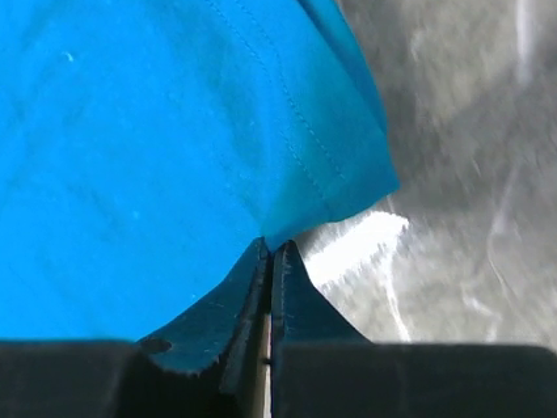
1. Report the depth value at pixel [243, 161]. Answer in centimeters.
That's 16.5 cm.
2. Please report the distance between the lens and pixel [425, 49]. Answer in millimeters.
Pixel [425, 49] sits about 132 mm away.
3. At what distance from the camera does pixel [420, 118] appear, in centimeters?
That's 14.1 cm.
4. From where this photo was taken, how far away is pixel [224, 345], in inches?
Pixel [224, 345] sits about 3.0 in away.
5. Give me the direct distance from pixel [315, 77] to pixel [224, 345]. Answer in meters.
They're about 0.090 m apart.
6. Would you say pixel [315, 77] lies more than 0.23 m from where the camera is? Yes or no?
no
